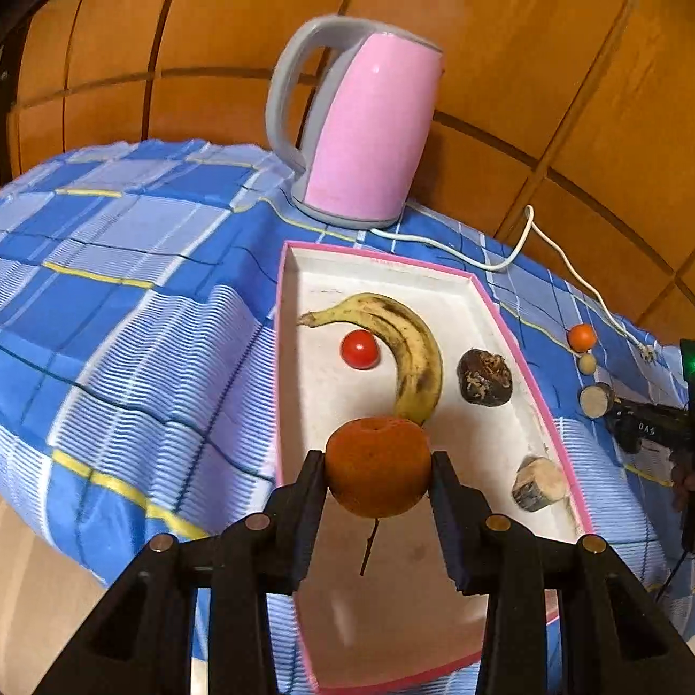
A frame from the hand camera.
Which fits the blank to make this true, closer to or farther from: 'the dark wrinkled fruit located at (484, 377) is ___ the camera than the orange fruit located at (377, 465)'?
farther from

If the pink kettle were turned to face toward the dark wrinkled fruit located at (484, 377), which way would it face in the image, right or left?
right

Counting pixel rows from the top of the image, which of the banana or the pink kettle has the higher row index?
the banana

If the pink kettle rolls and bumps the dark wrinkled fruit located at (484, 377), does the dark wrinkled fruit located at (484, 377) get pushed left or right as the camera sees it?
right

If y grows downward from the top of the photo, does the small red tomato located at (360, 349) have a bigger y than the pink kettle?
yes

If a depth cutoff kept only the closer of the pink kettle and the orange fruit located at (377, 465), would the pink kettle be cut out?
yes

